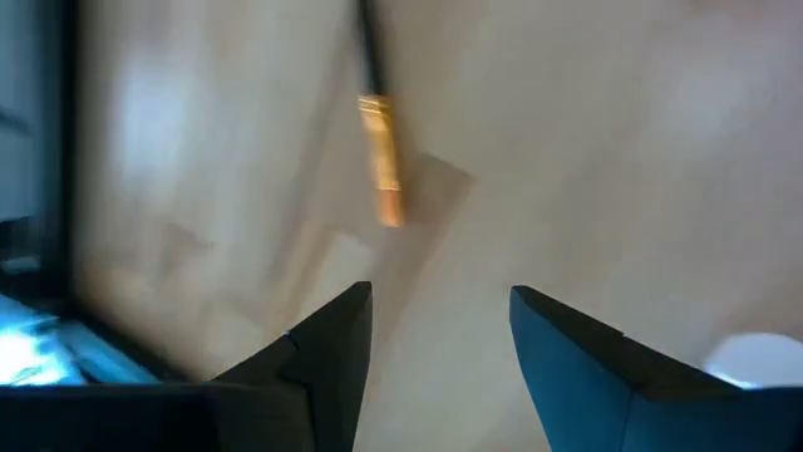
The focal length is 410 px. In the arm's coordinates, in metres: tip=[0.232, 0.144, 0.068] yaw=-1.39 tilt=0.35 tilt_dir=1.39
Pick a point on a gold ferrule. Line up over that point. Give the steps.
Gold ferrule: at (379, 165)
Where the gripper would land: (482, 240)
Offset right in the image ≈ -0.045 m
Offset up in the image ≈ 0.032 m
Image right, in the arm's axes = (cos(yaw), sin(yaw)) = (cos(-1.39), sin(-1.39)) = (0.180, -0.984)
Image up, in the arm's axes = (-sin(yaw), cos(yaw)) = (0.984, 0.180)
Move = offset right × image right + offset up × image up = -0.045 × (0.180, -0.984) + 0.032 × (0.984, 0.180) = (0.023, 0.050) m
Target = tip + move = (0.232, 0.144) + (0.023, 0.050) = (0.255, 0.194) m
Length of the move = √(0.023² + 0.050²) = 0.055 m
Lined up before the move (within 0.02 m)? 0.055 ≥ 0.02, so no
